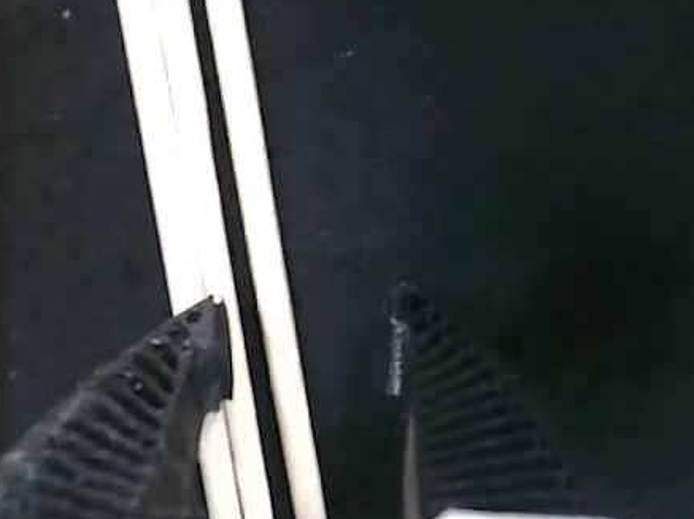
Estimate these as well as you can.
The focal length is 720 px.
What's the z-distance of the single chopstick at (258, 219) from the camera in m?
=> 0.126
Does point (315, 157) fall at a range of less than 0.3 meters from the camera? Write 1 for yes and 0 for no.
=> 1
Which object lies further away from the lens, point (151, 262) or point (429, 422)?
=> point (151, 262)
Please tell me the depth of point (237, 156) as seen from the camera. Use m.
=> 0.122
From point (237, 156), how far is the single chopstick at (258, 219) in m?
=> 0.012
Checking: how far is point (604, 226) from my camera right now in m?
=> 0.143
